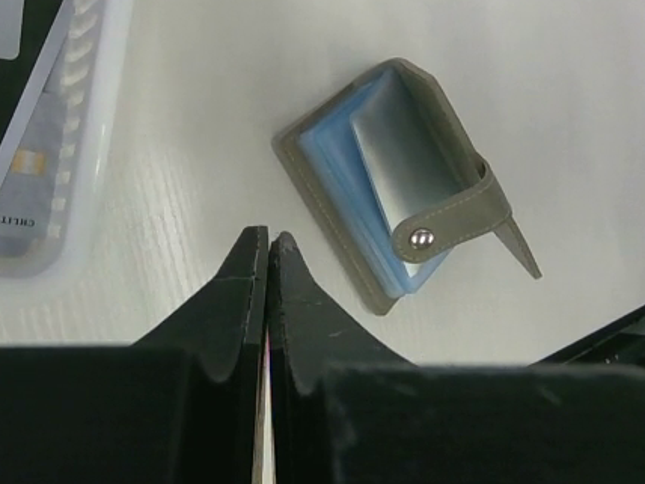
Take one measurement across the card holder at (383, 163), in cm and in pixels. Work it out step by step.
Real size ≈ 8.0 cm
Edges: (335, 247), (481, 156)
Apparent size = √((481 - 335)² + (247 - 156)²) = 172 px
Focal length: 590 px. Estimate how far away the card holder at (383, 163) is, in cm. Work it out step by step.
Depth = focal length · real size / apparent size = 590 · 8.0 / 172 = 27.4 cm
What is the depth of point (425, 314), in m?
0.311
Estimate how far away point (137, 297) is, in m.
0.239
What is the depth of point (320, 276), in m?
0.281
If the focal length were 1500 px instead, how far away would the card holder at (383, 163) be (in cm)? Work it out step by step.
Depth = focal length · real size / apparent size = 1500 · 8.0 / 172 = 69.8 cm
